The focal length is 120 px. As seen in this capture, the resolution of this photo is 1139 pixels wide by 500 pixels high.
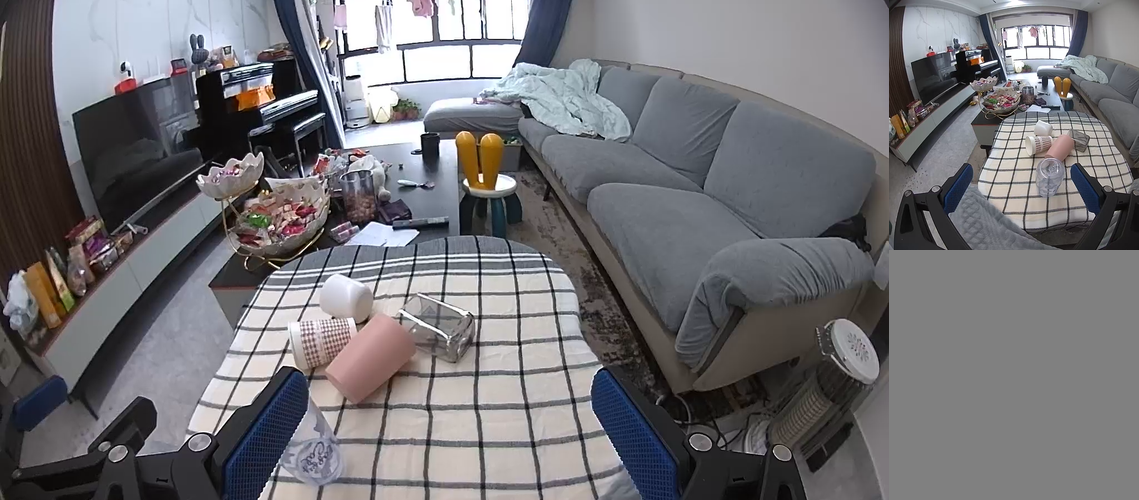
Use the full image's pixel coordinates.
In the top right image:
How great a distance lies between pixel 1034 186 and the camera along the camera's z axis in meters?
0.332

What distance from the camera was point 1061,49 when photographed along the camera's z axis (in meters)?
3.795

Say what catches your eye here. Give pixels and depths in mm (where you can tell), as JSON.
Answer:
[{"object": "square glass tumbler", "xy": [1078, 139]}, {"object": "snack bowl", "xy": [1001, 104], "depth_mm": 834}, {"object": "pink cup", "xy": [1059, 147], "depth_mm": 374}, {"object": "clear plastic cup", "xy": [1049, 177]}, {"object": "dark coffee table", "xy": [987, 121], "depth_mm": 848}, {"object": "checked paper cup", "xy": [1038, 144], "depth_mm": 407}]

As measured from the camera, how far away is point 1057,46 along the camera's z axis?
3698 mm

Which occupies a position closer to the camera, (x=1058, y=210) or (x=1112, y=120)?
(x=1058, y=210)

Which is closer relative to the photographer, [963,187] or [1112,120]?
[963,187]

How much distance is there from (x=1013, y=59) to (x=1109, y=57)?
3701 millimetres

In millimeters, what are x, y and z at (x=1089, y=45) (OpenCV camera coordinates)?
(2096, -2338, 2282)

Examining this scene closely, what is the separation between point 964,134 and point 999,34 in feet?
12.901

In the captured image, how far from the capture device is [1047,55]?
13.497 feet

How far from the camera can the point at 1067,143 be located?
1.251 feet

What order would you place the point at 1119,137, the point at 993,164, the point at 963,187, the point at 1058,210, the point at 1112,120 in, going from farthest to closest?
the point at 1112,120
the point at 1119,137
the point at 993,164
the point at 1058,210
the point at 963,187

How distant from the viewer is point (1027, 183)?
345mm

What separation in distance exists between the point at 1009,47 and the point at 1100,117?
4434mm

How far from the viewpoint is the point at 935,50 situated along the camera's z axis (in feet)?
4.591

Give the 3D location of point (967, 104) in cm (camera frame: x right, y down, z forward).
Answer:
(-95.4, -42.7, 226.3)

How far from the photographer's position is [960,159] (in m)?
1.109

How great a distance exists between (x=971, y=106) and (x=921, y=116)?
1.090m
